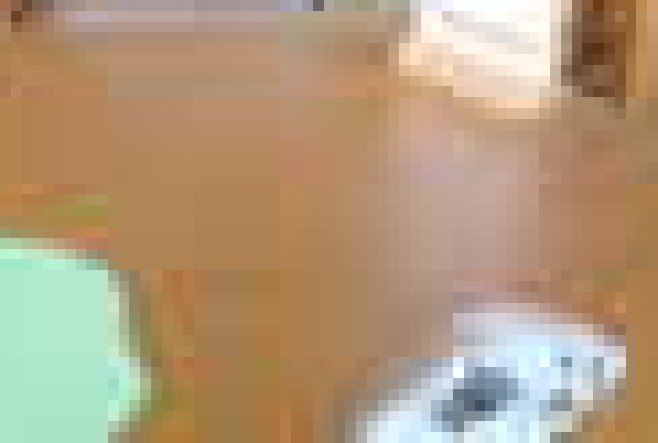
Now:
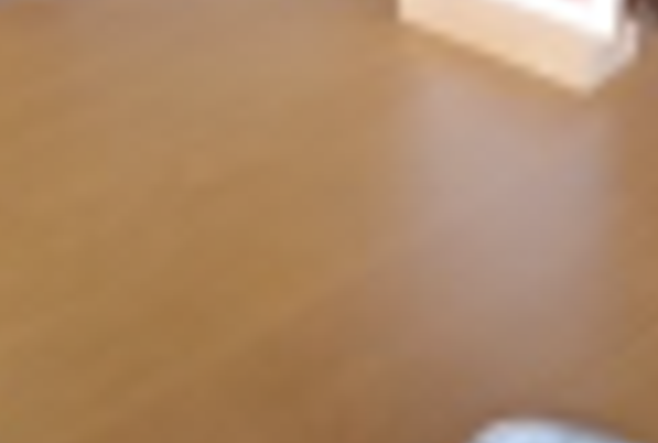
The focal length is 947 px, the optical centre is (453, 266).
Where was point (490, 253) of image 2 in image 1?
[455, 200]
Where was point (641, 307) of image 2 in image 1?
[552, 234]
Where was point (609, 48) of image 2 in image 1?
[544, 91]
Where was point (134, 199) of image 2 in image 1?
[212, 153]
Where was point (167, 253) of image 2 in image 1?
[238, 183]
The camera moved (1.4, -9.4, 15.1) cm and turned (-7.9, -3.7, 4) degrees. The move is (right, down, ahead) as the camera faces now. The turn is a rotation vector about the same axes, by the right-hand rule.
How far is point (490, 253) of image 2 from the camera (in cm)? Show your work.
Same point in image 1: (455, 200)
Lens distortion: small
Without the rotation = (455, 200) rotated by (7.9, 3.7, -4) degrees = (508, 64)
Disparity in y = 64 − 253 = -189 px
Pixels from centre = 64 − 266 = -202 px
Depth = (focal length × move down − pixels from centre × move ahead) / disparity = (947 × (-9.4) − (-202) × 15.1) / (-189) = (-8901.8 − (-3050.2)) / (-189) = -5851.6 / (-189) = 31.0 cm
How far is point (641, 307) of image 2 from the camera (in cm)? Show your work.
Same point in image 1: (552, 234)
Lens distortion: small
Without the rotation = (552, 234) rotated by (7.9, 3.7, -4) degrees = (609, 92)
Disparity in y = 92 − 307 = -215 px
Pixels from centre = 92 − 266 = -174 px
Depth = (focal length × move down − pixels from centre × move ahead) / disparity = (947 × (-9.4) − (-174) × 15.1) / (-215) = (-8901.8 − (-2627.4)) / (-215) = -6274.4 / (-215) = 29.2 cm
